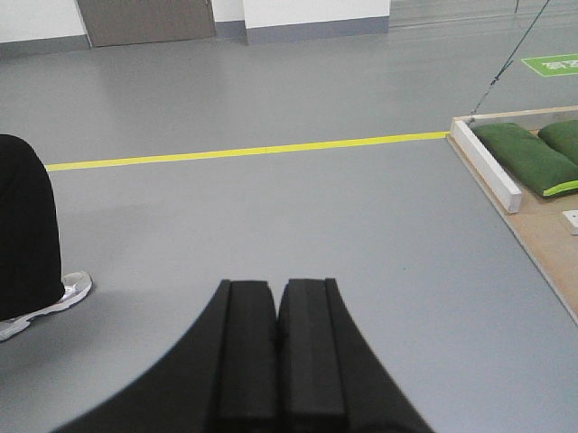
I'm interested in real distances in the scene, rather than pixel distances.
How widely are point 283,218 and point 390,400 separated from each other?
143.0 cm

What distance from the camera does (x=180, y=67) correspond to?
111.72 inches

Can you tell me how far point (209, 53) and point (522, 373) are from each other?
2.597 metres

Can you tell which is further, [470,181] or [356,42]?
[356,42]

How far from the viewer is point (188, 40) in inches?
128.88

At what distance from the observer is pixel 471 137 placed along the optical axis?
5.465 ft

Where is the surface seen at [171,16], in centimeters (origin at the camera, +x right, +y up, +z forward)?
(-76.3, 128.2, 318.9)

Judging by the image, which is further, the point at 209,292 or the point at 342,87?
the point at 342,87

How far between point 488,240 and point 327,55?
5.798 ft

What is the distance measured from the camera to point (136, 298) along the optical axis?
1.296 meters

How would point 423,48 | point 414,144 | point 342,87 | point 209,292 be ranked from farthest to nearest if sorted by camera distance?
point 423,48 → point 342,87 → point 414,144 → point 209,292

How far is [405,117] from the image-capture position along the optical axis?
2.038 m

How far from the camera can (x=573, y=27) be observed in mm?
2779

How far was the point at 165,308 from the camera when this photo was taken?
1251 millimetres

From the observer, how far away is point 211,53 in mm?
2978

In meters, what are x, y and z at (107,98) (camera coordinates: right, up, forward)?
(-0.959, 0.554, 2.525)

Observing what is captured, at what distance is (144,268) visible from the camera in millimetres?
1393

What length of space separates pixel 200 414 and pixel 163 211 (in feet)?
5.215

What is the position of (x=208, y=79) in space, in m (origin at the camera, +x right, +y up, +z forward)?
(-0.413, 0.688, 2.624)

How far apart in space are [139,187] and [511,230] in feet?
4.344

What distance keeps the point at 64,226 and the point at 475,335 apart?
1357 mm

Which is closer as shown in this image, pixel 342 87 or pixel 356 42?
pixel 342 87

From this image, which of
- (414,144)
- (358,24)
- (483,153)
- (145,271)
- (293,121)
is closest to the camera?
(145,271)
